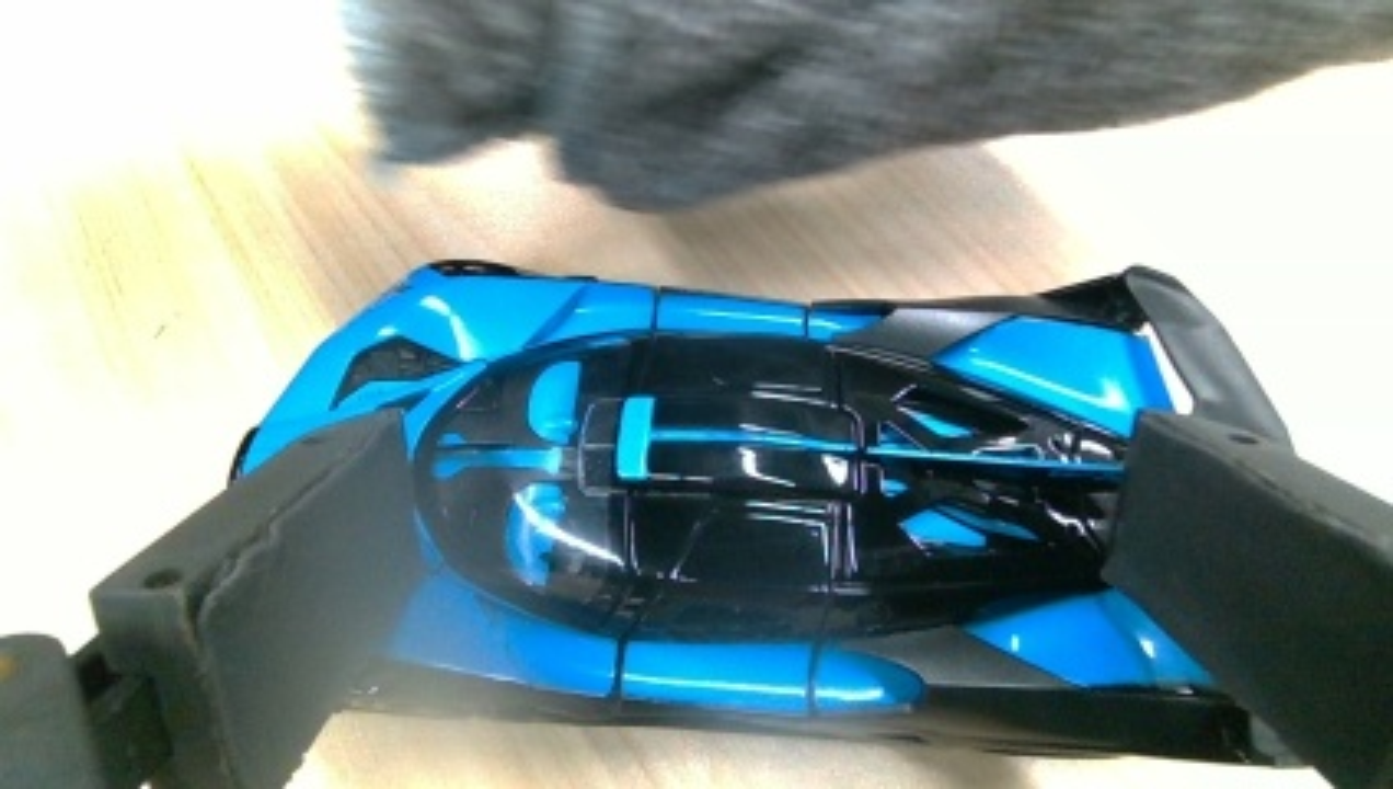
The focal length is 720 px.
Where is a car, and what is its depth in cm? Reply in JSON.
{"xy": [767, 501], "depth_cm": 9.0}
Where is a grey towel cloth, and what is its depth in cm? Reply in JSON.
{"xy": [924, 80], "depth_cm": 9.3}
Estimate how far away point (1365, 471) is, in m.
0.129
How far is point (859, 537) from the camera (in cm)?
9.0
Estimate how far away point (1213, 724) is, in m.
0.075
